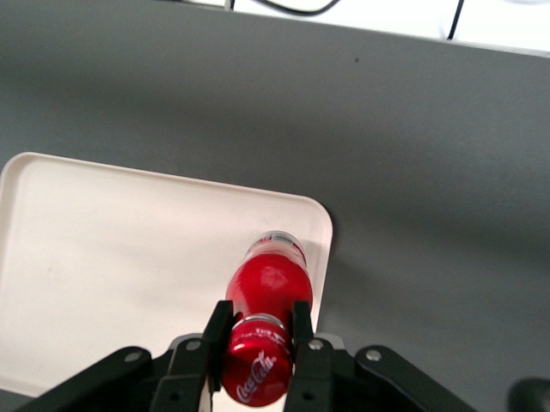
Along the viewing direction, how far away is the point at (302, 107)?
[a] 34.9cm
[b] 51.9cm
[a] 34.9cm
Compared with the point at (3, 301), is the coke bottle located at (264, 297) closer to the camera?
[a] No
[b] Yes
[b] Yes
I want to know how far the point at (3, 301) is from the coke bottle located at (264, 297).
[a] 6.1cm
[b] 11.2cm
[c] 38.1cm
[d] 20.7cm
[c] 38.1cm
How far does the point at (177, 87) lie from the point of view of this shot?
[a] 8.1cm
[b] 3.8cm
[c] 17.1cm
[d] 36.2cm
[d] 36.2cm
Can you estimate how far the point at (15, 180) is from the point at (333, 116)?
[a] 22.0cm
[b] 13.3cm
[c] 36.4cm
[c] 36.4cm
